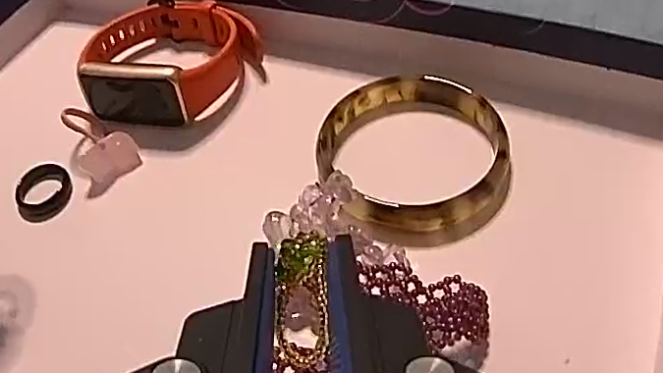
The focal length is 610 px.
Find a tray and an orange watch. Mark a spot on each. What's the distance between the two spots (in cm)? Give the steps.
Tray: at (595, 263), depth ≈ 15.5 cm
Orange watch: at (158, 94), depth ≈ 21.0 cm
Gap in the image plane ≈ 14.4 cm
Depth gap = 21.0 - 15.5 = 5.5 cm
Distance = √(gap in the image plane² + depth gap²) = √(14.4² + 5.5²) = 15.4 cm
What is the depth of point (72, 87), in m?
0.251
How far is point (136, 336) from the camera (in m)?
0.161
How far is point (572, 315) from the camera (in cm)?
14.5
